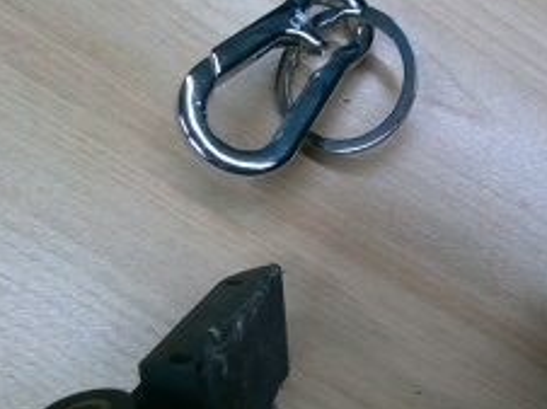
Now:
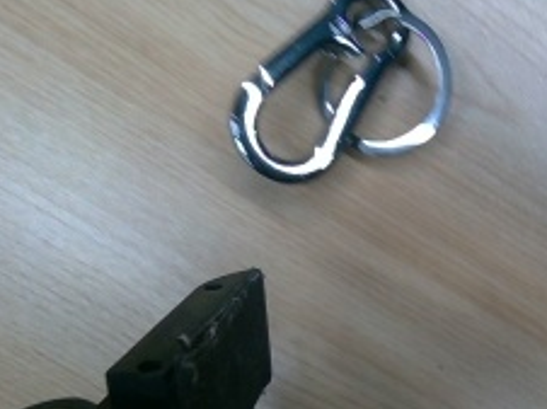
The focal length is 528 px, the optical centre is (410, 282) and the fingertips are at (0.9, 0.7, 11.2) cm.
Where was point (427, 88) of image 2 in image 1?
[391, 89]
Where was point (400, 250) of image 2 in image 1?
[368, 259]
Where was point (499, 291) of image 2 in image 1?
[480, 302]
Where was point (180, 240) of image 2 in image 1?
[120, 250]
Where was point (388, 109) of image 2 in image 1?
[351, 110]
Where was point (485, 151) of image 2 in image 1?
[456, 152]
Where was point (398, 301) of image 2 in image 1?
[367, 315]
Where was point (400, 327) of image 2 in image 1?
[369, 346]
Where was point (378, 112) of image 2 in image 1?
[341, 112]
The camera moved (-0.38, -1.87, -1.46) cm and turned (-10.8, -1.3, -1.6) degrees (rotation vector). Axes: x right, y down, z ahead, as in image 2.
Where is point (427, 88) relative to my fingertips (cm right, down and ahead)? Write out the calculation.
Same point in image 1: (391, 89)
Lens distortion: small
Without the rotation = (391, 89) rotated by (10.8, 1.3, 1.6) degrees = (409, -34)
Shift in y = -34 - 88 = -122 px
Pixels from centre = -34 - 282 = -316 px
Depth = (focal length * move down - pixels from centre * move ahead) / shift = (528 * (-1.87) - (-316) * (-1.46)) / (-122) = (-987.36 - 461.36) / (-122) = -1448.72 / (-122) = 11.9 cm
Right of the camera = (x - centre x) * depth / focal length = (427 - 410) * 11.9 / 528 = 0.4 cm
Down from the camera = (y - centre y) * depth / focal length = (88 - 282) * 11.9 / 528 = -4.4 cm
From the fingertips = (right, down, depth) - fingertips = (0.4, -4.4, 11.9) - (0.9, 0.7, 11.2) = (-0.5, -5.1, 0.7) cm
Would the fingertips close on that exact spot? no
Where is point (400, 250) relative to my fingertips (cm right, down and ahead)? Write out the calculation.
Same point in image 1: (368, 259)
Lens distortion: small
Without the rotation = (368, 259) rotated by (10.8, 1.3, 1.6) degrees = (381, 156)
Shift in y = 156 - 250 = -94 px
Pixels from centre = 156 - 282 = -126 px
Depth = (focal length * move down - pixels from centre * move ahead) / shift = (528 * (-1.87) - (-126) * (-1.46)) / (-94) = (-987.36 - 183.96) / (-94) = -1171.32 / (-94) = 12.5 cm
Right of the camera = (x - centre x) * depth / focal length = (400 - 410) * 12.5 / 528 = -0.2 cm
Down from the camera = (y - centre y) * depth / focal length = (250 - 282) * 12.5 / 528 = -0.8 cm
From the fingertips = (right, down, depth) - fingertips = (-0.2, -0.8, 12.5) - (0.9, 0.7, 11.2) = (-1.1, -1.5, 1.3) cm
Would the fingertips close on that exact spot? no
